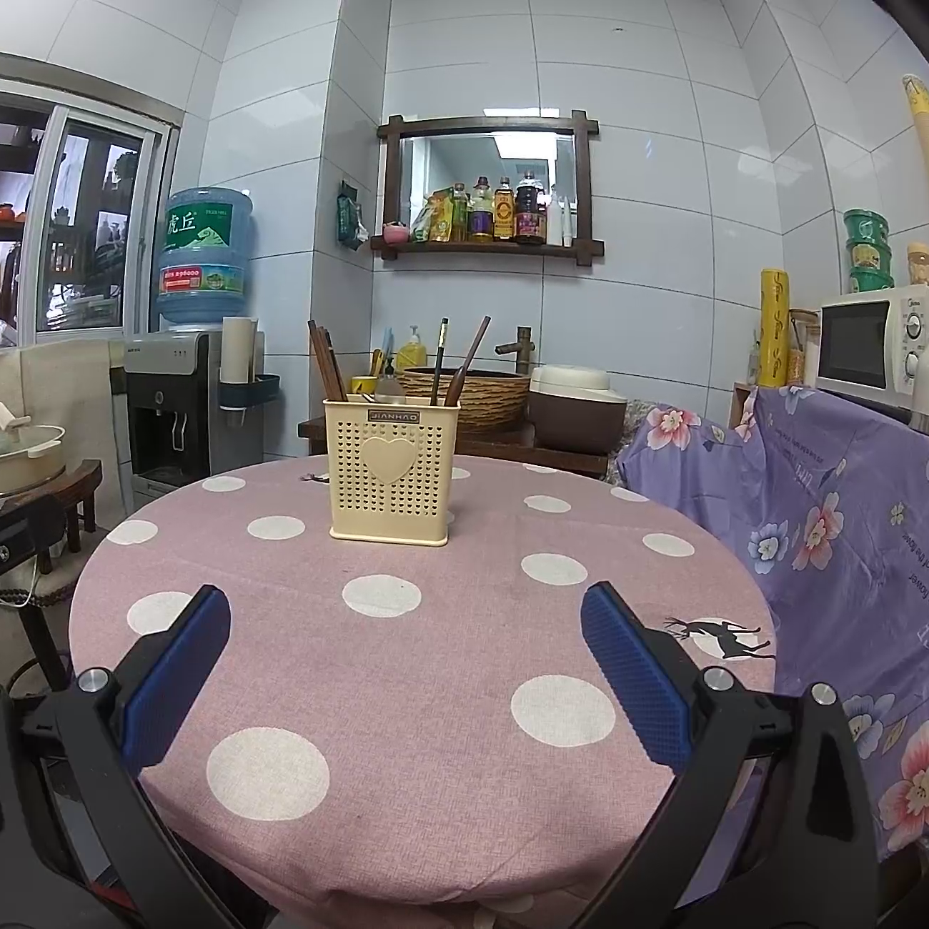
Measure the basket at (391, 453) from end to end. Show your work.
True size ≈ 15.6 cm
Endpoints: (381, 541), (391, 403)
Apparent size = √((391 − 381)² + (541 − 403)²) = 138 px
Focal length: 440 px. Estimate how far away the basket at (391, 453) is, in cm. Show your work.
Depth = focal length × true size ÷ apparent size = 440 × 15.6 ÷ 138 = 49.7 cm
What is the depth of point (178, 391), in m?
1.02
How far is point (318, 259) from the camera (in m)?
1.15
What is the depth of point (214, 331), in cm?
102.0
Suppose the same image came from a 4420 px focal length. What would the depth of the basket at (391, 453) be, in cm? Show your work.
Depth = focal length × true size ÷ apparent size = 4420 × 15.6 ÷ 138 = 499.7 cm
